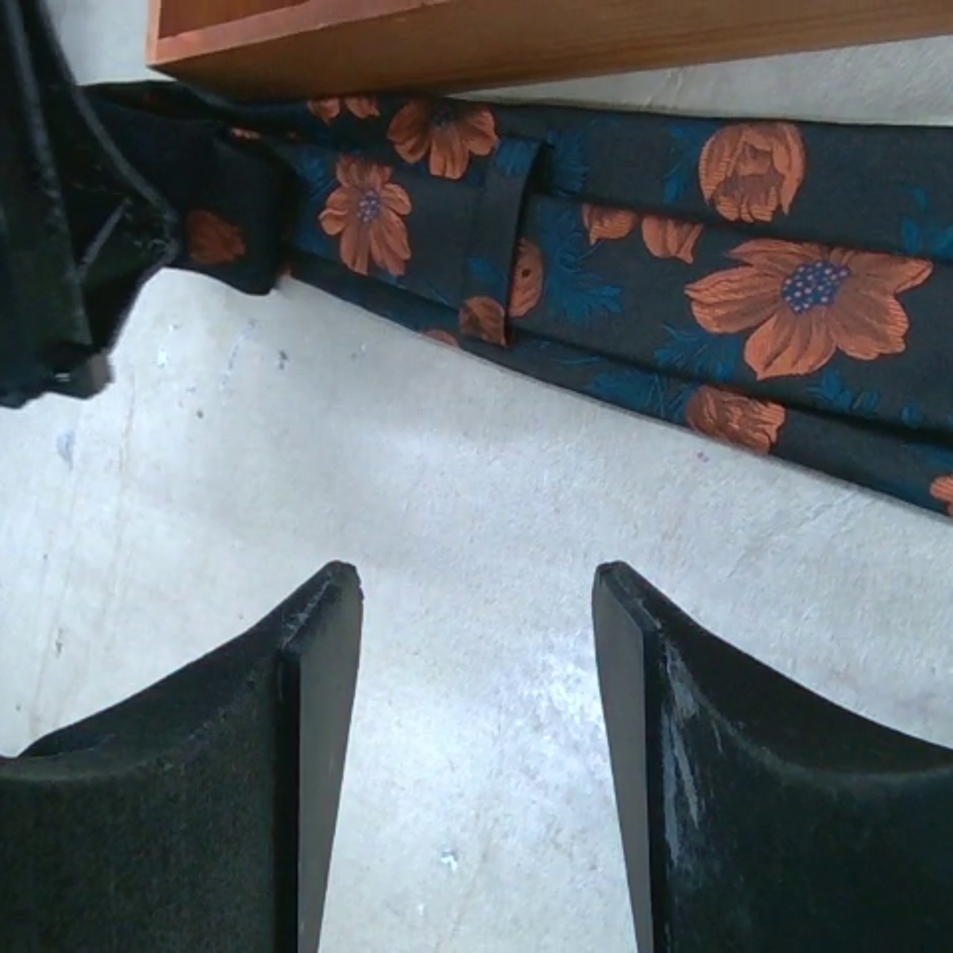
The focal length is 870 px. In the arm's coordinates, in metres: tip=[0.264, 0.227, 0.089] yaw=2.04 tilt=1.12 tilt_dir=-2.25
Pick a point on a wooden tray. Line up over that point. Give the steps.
Wooden tray: at (249, 48)
Going straight down, the gripper lands at: (669, 570)
Error right in the image: about -0.087 m
Error up in the image: about 0.135 m
Image right, in the arm's axes = (cos(yaw), sin(yaw)) = (cos(2.04), sin(2.04)) = (-0.452, 0.892)
Image up, in the arm's axes = (-sin(yaw), cos(yaw)) = (-0.892, -0.452)
Move = error right * image right + error up * image up = -0.087 * (-0.452, 0.892) + 0.135 * (-0.892, -0.452) = (-0.081, -0.139) m
Goal = tip + move = (0.264, 0.227) + (-0.081, -0.139) = (0.183, 0.088) m
Distance to move = sqrt((-0.081)^2 + (-0.139)^2) = 0.161 m
Lined up before the move (within 0.02 m)? 0.161 >= 0.02, so no
